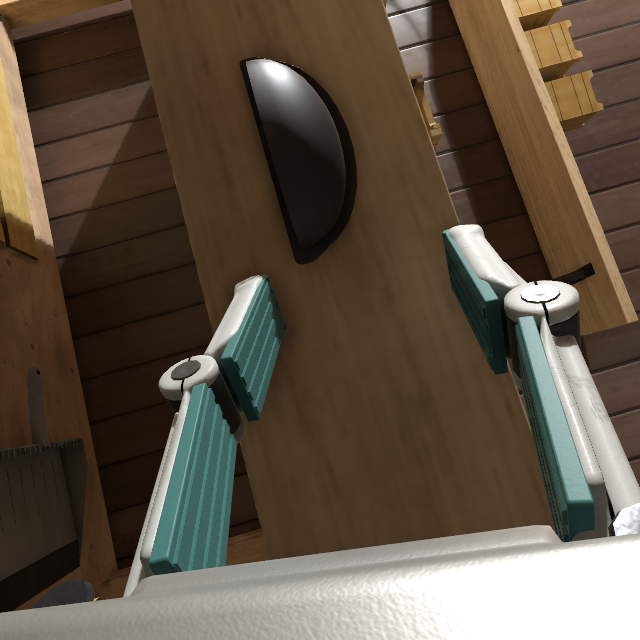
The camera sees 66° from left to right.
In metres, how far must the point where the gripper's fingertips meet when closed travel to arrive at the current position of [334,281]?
0.04

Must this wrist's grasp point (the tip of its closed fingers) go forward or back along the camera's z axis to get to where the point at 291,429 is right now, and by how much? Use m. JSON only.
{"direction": "forward", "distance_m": 0.032}

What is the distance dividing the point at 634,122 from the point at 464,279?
1.33m

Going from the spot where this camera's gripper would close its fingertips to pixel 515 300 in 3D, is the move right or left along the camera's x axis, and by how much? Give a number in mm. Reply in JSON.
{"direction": "right", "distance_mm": 34}

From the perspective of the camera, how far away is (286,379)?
20.8 centimetres

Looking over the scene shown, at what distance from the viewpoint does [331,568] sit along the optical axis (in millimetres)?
58

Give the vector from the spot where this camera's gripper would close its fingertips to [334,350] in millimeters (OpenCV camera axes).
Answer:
(-8, 19, 37)

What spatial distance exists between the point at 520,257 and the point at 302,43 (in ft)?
3.29

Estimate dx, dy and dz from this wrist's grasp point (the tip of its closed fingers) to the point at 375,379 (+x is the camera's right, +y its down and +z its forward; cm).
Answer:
(0.9, 3.2, 3.5)

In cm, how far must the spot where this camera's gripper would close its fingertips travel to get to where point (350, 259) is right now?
4.8

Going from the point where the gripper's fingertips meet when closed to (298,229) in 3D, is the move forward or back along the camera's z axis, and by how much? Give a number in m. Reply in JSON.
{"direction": "forward", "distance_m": 0.032}

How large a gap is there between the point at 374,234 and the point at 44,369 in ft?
2.94

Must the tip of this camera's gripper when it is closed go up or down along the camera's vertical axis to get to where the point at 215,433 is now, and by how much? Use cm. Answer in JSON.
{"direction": "down", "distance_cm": 3.5}

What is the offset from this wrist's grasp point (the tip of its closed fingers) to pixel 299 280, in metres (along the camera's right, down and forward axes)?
(-0.023, -0.011, 0.043)

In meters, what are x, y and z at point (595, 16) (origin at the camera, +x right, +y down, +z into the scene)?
(0.688, -0.758, 1.216)

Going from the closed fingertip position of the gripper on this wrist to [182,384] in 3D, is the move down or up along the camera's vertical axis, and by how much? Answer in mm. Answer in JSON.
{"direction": "down", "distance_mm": 24}

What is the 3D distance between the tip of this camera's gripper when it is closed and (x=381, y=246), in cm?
5.3

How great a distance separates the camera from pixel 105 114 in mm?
1201

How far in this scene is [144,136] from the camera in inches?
46.82

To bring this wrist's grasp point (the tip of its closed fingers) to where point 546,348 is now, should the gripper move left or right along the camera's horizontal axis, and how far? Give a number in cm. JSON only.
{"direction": "right", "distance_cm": 3.3}
